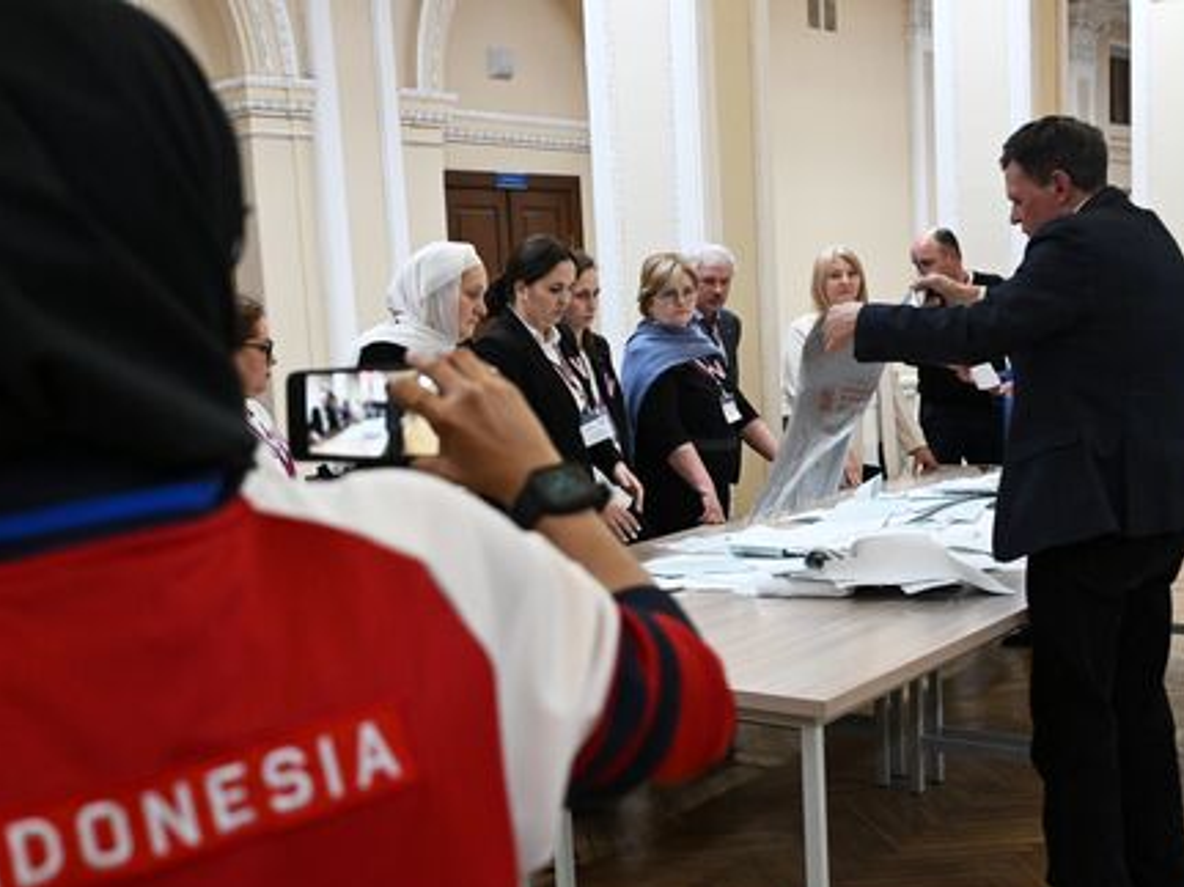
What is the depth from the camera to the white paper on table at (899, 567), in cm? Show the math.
Opposite edges: (809, 574), (998, 574)
True size across the line of sight ~ 33.3 cm
Apparent size = 998 - 809 = 189 px
Focal length ~ 1340 px
Distance = focal length * true size / apparent size = 1340 * 33.3 / 189 = 236.1 cm
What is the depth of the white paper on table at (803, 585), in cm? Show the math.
Opposite edges: (753, 591), (853, 591)
True size across the line of sight ~ 17.9 cm
Apparent size = 853 - 753 = 100 px
Distance = focal length * true size / apparent size = 1340 * 17.9 / 100 = 239.9 cm
